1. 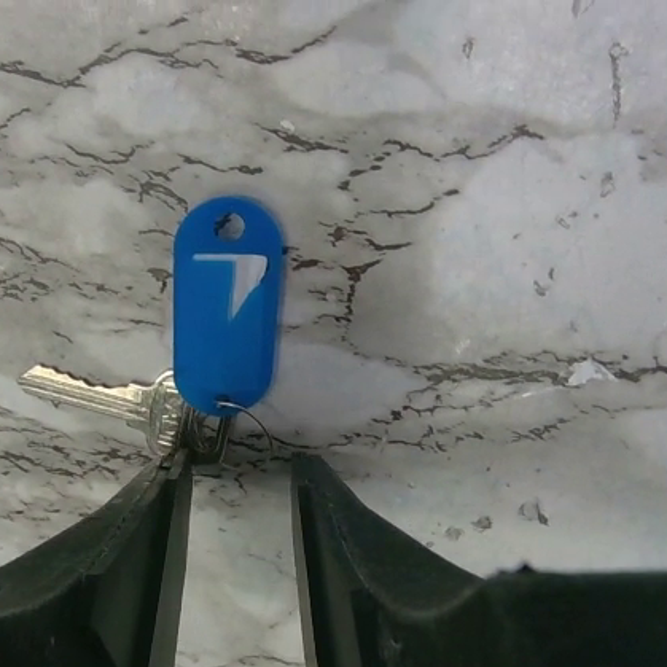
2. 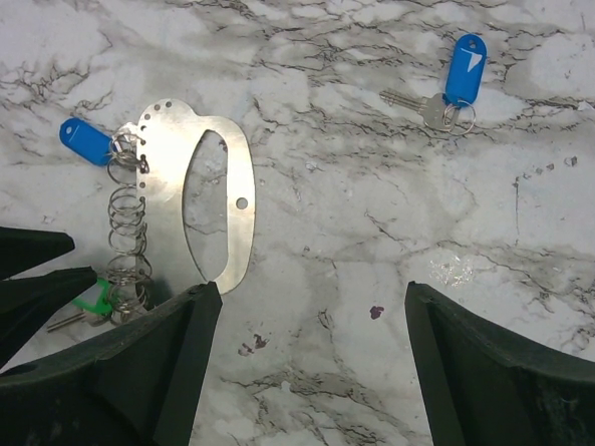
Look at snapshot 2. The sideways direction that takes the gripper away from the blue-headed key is left.
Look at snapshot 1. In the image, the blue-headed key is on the left.
